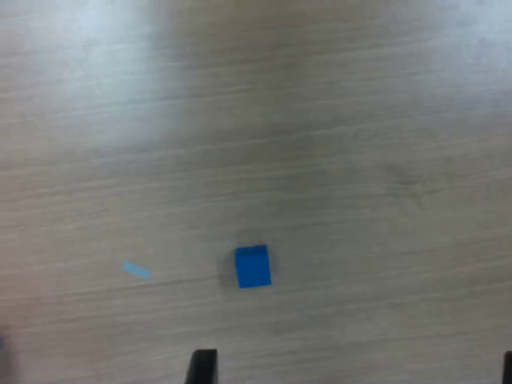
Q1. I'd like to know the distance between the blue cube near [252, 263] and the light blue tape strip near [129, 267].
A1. roughly 0.102 m

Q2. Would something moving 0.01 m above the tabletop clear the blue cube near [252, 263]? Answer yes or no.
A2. no

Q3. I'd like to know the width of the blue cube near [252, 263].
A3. 0.025 m

